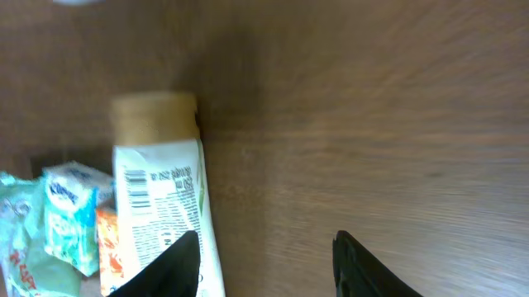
Operator: Would shifting the gripper to the right, as the camera sees it, shrink its sideways misalignment with the orange packet seen at (111,267)?
Robot: No.
Operator: Does the orange packet seen at (111,267) lie within pixel columns width / 2 to width?
Robot: No.
